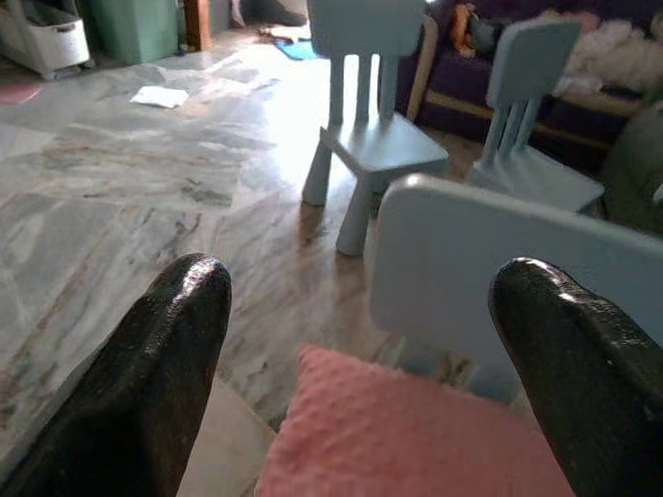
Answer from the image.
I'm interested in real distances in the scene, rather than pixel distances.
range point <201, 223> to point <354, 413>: 0.99 metres
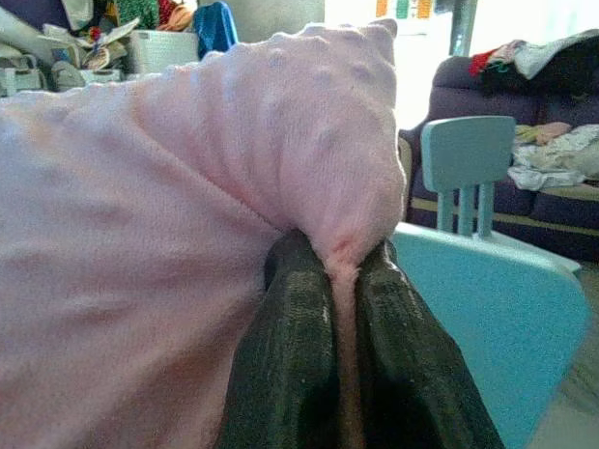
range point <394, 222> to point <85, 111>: 0.10 metres
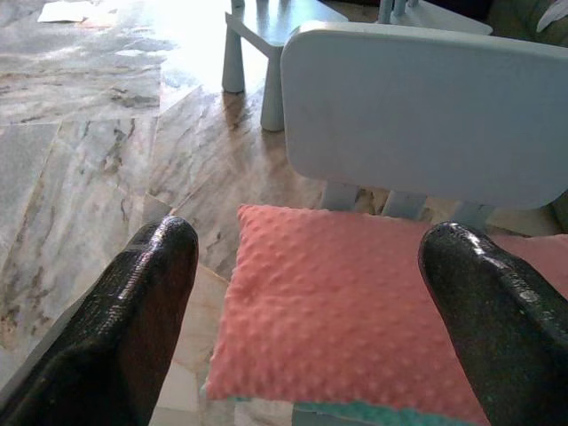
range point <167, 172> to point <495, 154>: 0.91 metres
